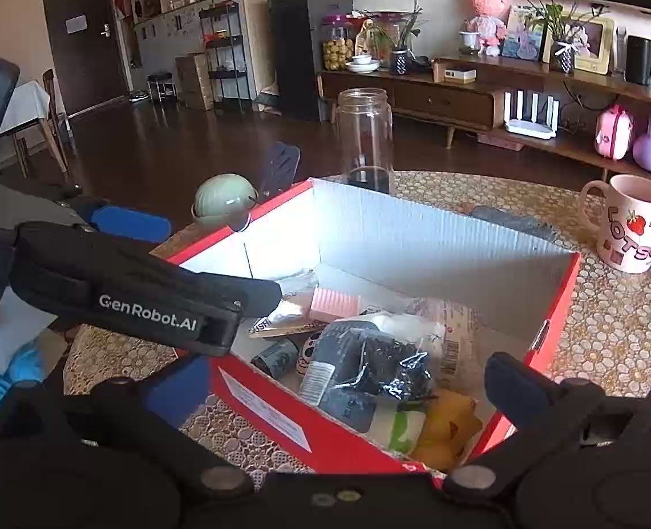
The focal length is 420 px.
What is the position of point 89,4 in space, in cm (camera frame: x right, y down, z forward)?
(-296.3, -315.8, 391.8)

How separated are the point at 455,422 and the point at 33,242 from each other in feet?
0.816

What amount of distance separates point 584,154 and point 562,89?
1.223ft

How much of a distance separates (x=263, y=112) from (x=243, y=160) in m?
0.911

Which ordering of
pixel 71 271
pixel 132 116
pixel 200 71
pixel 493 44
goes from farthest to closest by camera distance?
pixel 132 116 > pixel 200 71 > pixel 493 44 > pixel 71 271

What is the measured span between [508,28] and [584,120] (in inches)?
23.11

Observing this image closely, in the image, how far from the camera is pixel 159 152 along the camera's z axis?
8.726 ft

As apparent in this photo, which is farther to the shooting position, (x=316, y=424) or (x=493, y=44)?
(x=493, y=44)

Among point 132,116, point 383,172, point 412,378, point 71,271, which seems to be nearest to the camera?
point 71,271

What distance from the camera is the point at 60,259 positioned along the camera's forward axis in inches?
4.60

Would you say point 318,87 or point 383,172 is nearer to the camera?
point 383,172

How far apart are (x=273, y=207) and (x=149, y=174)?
221.4cm

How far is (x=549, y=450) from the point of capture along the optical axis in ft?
0.201

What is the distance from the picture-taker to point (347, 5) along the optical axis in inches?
91.42

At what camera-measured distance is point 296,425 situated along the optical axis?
23.9 centimetres

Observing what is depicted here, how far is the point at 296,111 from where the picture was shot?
2.732 metres

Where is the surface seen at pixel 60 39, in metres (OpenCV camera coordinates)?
(-3.234, -2.657, 3.853)

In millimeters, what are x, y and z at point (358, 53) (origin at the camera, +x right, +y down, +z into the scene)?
(175, -1209, 2232)

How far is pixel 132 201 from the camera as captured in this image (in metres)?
2.056

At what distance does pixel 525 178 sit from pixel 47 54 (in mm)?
4179

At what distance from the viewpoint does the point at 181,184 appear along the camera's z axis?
2.125 meters

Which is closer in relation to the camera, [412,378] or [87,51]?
[412,378]

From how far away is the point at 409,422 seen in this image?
234 mm
